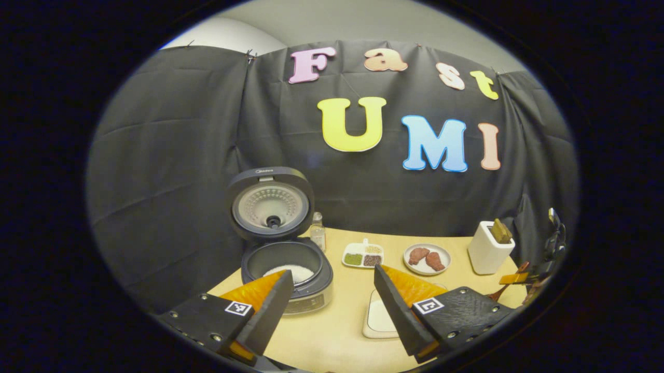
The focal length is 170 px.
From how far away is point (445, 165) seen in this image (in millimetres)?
712

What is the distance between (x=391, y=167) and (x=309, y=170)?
42.4 centimetres

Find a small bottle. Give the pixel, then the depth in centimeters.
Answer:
[317, 232], 65.3 centimeters

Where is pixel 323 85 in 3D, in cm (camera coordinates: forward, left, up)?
(72.7, 4.7, 65.3)

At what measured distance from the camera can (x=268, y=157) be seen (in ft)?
2.917

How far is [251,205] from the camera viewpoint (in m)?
0.411

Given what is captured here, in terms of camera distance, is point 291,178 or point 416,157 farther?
point 416,157

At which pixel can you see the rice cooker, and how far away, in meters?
(310, 302), 0.302 meters

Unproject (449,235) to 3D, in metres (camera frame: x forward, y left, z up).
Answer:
(0.804, -0.728, -0.317)

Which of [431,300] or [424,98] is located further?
[424,98]

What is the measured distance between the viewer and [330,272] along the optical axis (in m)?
0.373

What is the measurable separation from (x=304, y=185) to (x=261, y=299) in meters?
0.338

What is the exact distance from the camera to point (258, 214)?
438mm

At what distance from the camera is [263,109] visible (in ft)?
2.708

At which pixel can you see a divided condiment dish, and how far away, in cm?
[363,255], 65.3 cm

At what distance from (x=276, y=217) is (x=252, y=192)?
0.124 m

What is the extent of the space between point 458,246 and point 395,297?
33.69 inches

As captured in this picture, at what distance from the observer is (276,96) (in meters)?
0.792

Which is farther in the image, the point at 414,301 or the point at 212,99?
the point at 212,99

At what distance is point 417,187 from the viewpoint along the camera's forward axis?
78.0 cm
